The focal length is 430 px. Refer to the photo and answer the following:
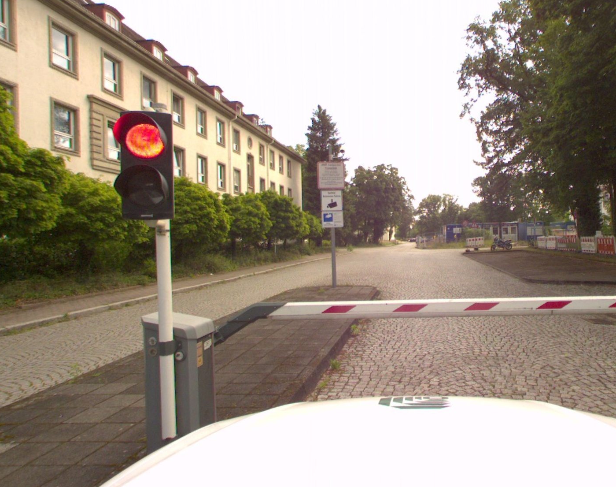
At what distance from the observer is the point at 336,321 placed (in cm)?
716

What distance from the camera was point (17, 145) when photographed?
38.8ft

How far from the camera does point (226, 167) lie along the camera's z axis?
36.9 meters

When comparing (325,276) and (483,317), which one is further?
(325,276)

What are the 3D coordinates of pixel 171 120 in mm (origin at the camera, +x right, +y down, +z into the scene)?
(-752, -707, 2732)

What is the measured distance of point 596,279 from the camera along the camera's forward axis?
11955 millimetres

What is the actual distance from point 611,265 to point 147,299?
18.4 metres

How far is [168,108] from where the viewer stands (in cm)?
287

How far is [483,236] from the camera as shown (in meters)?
52.1

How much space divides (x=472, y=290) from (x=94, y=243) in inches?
472

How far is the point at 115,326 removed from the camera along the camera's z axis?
31.7 feet

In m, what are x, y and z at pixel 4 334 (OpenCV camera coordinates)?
(-5.96, 1.82, 10.52)

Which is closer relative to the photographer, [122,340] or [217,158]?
[122,340]

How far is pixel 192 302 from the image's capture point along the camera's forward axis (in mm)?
12806

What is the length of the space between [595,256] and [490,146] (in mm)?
19265

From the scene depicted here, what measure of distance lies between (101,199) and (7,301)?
3.75 m

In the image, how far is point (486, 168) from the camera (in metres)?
39.3

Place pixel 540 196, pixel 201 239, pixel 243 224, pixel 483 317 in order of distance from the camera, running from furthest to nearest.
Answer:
1. pixel 540 196
2. pixel 243 224
3. pixel 201 239
4. pixel 483 317

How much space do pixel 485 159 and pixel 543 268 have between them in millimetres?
26746

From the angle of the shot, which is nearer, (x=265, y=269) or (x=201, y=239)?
(x=201, y=239)

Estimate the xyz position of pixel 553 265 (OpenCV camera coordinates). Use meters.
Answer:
(12.34, 1.09, 19.33)

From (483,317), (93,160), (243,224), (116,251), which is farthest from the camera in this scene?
(243,224)

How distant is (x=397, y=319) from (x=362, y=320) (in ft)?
2.20
